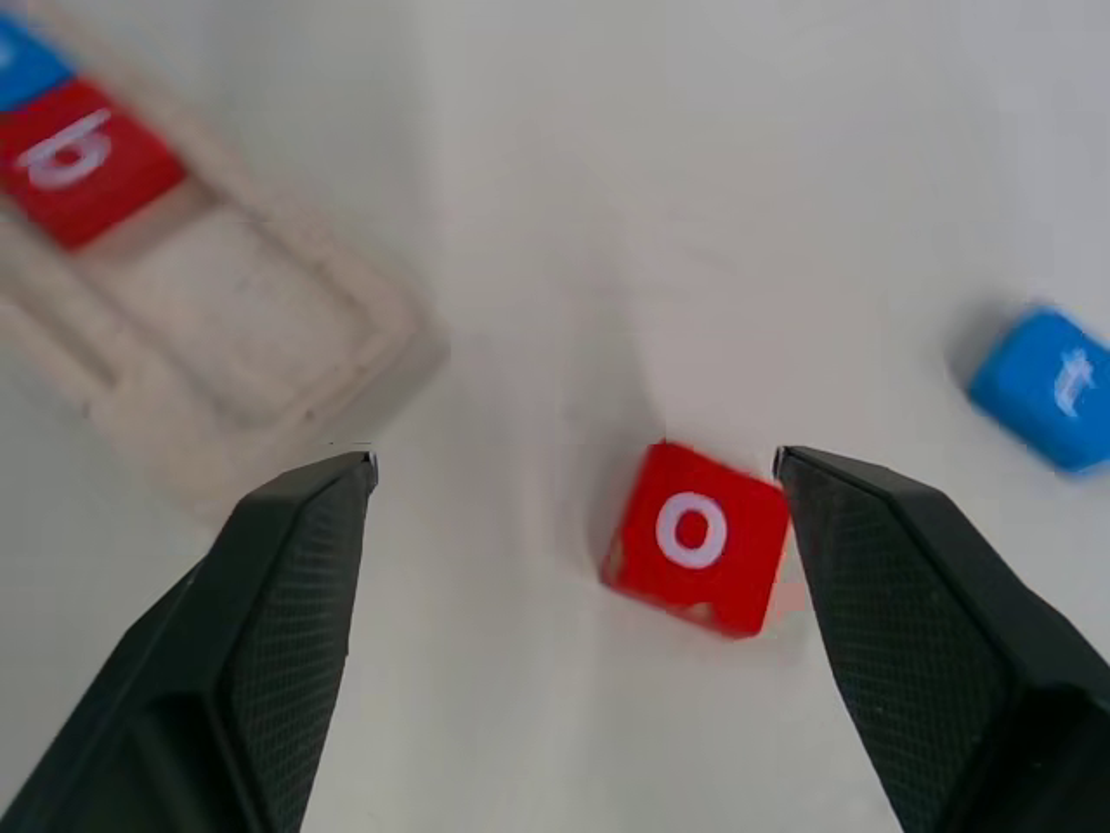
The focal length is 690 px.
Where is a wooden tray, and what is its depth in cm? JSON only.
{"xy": [214, 328], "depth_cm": 15.0}
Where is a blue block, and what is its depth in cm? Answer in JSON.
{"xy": [1043, 382], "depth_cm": 15.8}
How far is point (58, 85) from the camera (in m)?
0.15
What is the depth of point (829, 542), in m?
0.09
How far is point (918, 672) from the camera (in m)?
0.07
